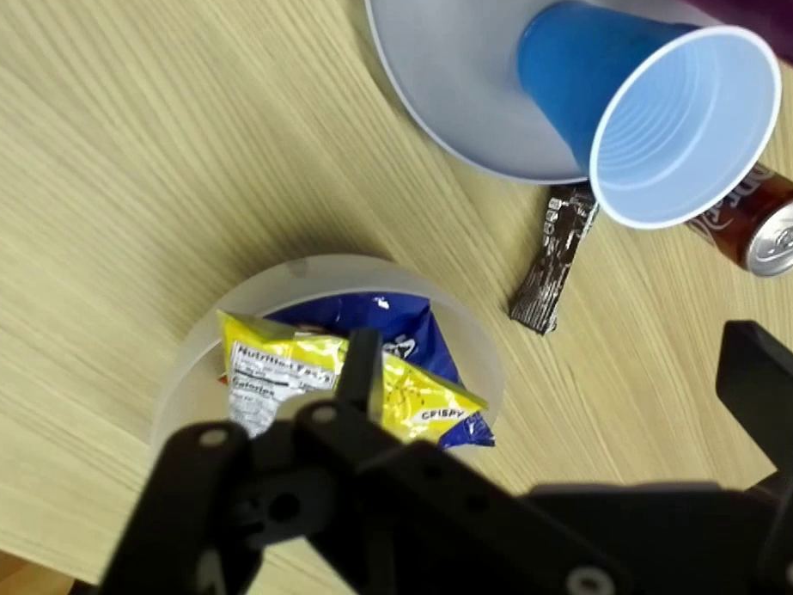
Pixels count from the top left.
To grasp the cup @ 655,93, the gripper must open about 110 millimetres.
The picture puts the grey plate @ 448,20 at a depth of 329 millimetres.
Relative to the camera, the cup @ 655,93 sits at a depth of 332 millimetres.
